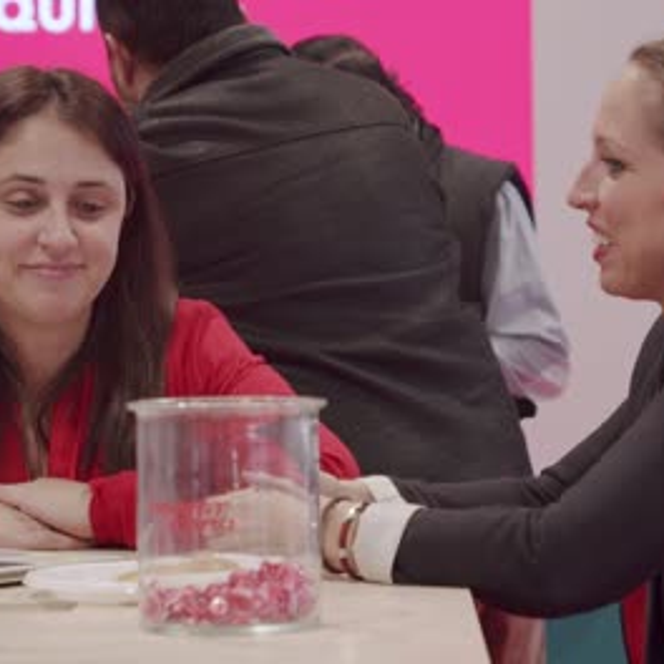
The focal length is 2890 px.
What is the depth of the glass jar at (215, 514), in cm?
184.0
